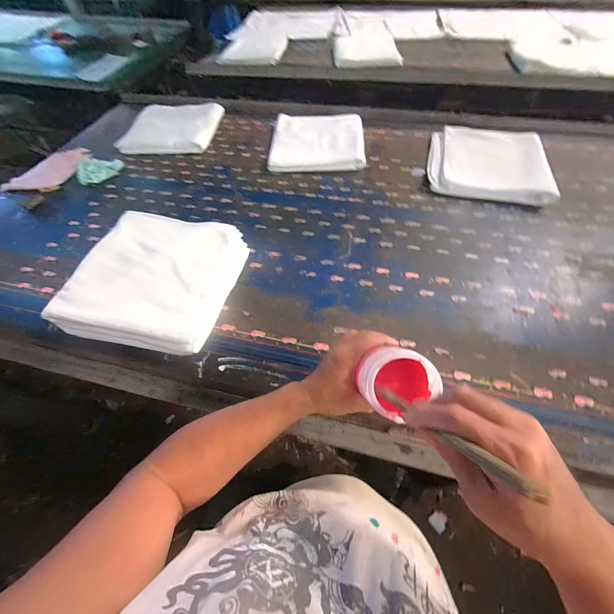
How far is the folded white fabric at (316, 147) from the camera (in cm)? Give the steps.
Endpoints: (270, 144), (364, 144)
Actual size ≈ 36.4 cm
Apparent size = 364 − 270 = 94 px
Focal length ≈ 280 px
Depth = focal length × actual size / apparent size = 280 × 36.4 / 94 = 108.4 cm
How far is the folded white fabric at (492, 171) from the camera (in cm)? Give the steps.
Endpoints: (425, 171), (555, 181)
Actual size ≈ 45.0 cm
Apparent size = √((555 − 425)² + (181 − 171)²) = 130 px
Depth = focal length × actual size / apparent size = 280 × 45.0 / 130 = 96.9 cm
